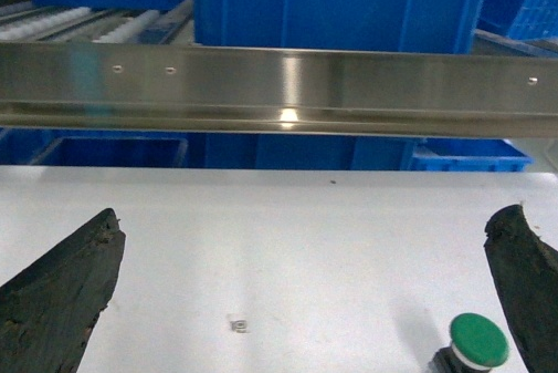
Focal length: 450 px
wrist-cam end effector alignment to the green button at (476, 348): 130 millimetres to the right / 204 millimetres down
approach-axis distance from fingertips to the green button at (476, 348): 107 millimetres
